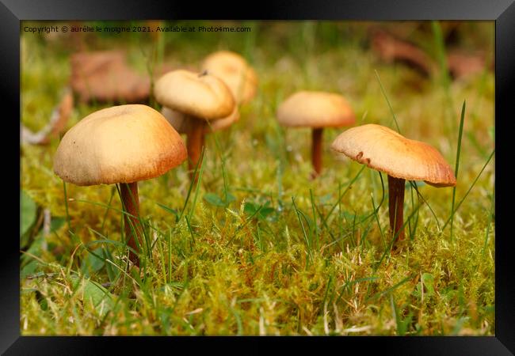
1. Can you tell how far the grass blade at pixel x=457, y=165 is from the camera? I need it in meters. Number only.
0.204
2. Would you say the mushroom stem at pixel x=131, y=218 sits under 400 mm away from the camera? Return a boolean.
true
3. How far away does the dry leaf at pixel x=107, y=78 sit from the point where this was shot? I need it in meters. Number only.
0.352
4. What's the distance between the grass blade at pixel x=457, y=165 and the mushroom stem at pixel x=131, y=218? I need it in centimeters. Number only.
9.2
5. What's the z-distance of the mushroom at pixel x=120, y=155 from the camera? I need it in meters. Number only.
0.174
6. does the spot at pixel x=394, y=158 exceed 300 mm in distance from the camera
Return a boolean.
false
